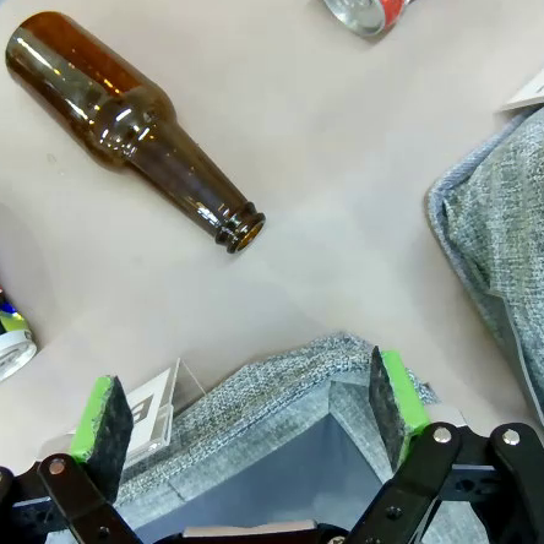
- width check, the brown bottle located at [109, 105] vs 0.021 m: is it wider
(Y/N)
- Y.
- What's the camera's distance to the brown bottle located at [109, 105], in m?
- Approximately 0.22 m.
